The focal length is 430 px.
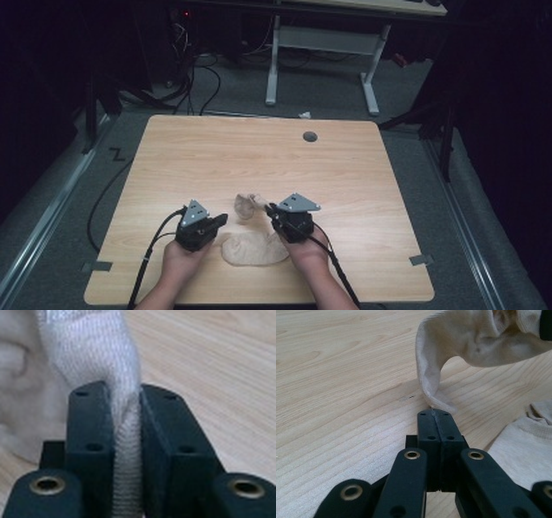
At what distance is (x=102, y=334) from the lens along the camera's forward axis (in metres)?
0.117

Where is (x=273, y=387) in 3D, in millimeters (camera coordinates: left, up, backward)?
(-70, 14, -235)

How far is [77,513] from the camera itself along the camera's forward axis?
0.064 metres

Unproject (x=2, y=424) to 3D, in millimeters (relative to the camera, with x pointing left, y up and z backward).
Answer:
(58, -5, -177)

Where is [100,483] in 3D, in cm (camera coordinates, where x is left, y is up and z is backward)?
(0.7, -1.3, -7.7)

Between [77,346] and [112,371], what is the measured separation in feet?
0.040

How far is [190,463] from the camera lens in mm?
78

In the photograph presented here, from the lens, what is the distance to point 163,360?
24.1 cm

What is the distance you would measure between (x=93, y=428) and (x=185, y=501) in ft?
0.072

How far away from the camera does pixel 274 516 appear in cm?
6.8

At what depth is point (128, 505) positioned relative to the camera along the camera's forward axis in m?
0.095

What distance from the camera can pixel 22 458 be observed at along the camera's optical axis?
0.627 feet

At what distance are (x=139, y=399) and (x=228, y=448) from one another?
110mm

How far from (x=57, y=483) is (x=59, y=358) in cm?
5.1

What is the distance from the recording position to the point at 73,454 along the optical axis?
0.249 ft

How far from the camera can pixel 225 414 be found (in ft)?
0.720

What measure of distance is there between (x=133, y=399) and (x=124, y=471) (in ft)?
0.065
